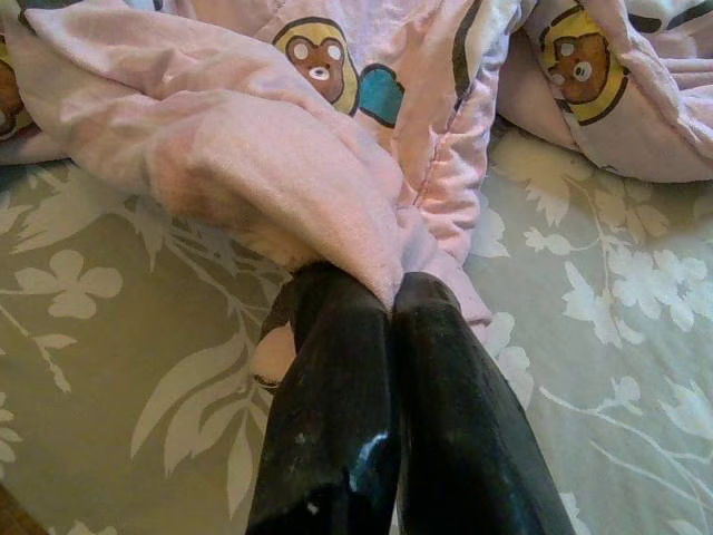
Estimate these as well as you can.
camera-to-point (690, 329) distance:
31 cm
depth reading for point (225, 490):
24 cm
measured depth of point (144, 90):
17 cm
